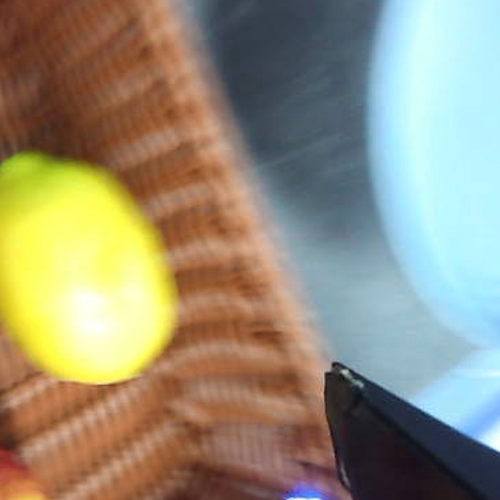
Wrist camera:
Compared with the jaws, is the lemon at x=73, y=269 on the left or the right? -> left
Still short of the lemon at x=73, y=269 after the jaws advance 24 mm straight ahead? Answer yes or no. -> yes
